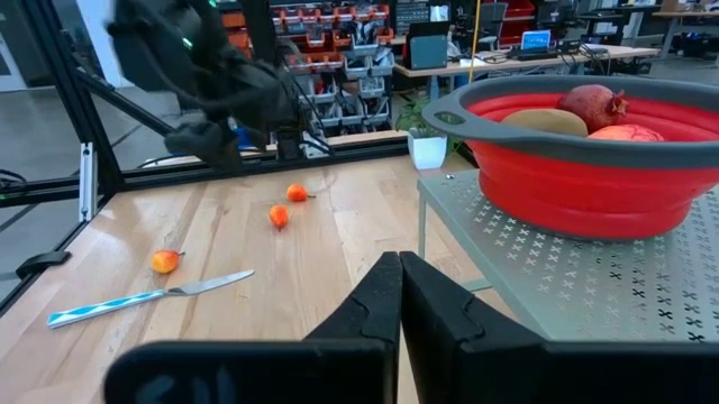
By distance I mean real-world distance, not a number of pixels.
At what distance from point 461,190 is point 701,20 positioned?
6731 mm

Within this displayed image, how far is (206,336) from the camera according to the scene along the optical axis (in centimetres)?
39.3

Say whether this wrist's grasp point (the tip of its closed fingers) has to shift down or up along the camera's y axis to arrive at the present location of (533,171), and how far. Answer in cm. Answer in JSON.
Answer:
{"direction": "up", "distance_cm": 3.9}

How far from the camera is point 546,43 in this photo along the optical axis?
2.580m

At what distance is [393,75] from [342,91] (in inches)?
30.98

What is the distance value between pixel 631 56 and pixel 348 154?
2931mm

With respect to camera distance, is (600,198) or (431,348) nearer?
(431,348)

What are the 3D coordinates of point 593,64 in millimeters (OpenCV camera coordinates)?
(1736, -1046, 2689)

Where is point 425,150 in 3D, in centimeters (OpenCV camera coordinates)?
(12.8, -10.7, 72.9)

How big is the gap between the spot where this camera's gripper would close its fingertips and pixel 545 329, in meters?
0.120

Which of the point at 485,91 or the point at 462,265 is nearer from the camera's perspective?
the point at 485,91

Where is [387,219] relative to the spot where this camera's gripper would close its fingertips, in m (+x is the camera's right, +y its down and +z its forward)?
(0.031, 0.006, 0.480)

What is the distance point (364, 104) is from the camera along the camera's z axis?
2558 mm

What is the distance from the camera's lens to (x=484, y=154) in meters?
0.246

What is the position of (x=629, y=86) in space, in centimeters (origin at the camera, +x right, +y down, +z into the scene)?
(23.4, -10.3, 31.4)

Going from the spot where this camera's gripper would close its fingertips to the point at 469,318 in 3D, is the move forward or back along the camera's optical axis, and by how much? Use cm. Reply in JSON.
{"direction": "back", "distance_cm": 4.4}

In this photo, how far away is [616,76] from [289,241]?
44.1cm

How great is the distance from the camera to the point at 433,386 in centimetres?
7.2

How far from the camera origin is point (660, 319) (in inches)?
7.19

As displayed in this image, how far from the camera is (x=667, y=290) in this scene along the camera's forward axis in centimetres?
20.0

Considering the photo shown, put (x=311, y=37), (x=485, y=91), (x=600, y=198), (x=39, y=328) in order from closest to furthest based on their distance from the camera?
1. (x=600, y=198)
2. (x=485, y=91)
3. (x=39, y=328)
4. (x=311, y=37)

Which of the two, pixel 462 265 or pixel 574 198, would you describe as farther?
pixel 462 265

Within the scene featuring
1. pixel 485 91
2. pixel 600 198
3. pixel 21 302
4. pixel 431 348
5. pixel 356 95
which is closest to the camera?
pixel 431 348

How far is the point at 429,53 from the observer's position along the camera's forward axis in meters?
2.386

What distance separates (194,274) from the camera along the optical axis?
0.491 meters

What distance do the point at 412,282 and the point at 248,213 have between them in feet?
1.924

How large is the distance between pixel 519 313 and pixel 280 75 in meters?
0.352
